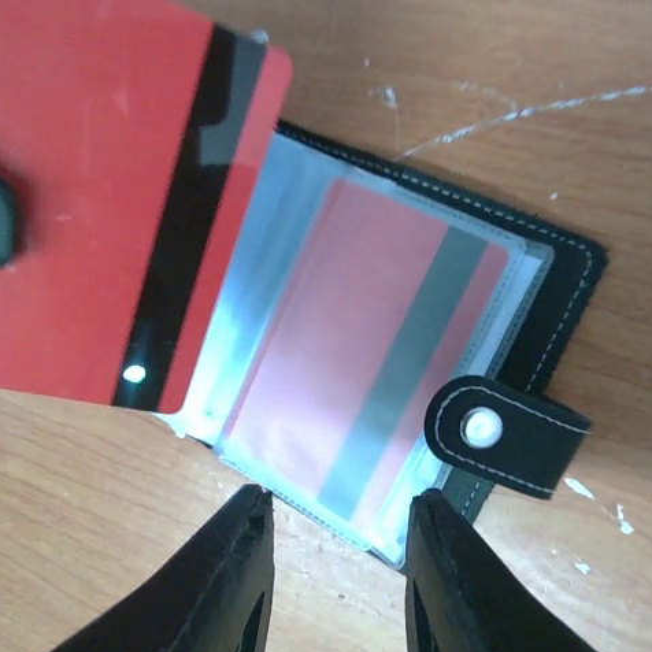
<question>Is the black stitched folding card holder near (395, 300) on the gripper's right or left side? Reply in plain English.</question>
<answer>The black stitched folding card holder near (395, 300) is positioned to the gripper's right.</answer>
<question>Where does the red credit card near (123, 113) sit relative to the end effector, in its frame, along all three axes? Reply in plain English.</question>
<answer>In gripper coordinates, the offset from the fingertips to the red credit card near (123, 113) is 4.2 cm to the left, 6.2 cm up and 3.7 cm forward.</answer>
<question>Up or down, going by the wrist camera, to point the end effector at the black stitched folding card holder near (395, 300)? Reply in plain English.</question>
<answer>To point straight at the black stitched folding card holder near (395, 300), the robot's hand shifts in its camera picture up.</answer>
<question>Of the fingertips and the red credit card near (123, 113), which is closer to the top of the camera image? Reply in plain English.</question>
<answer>The red credit card near (123, 113) is closer to the top edge than the fingertips.</answer>
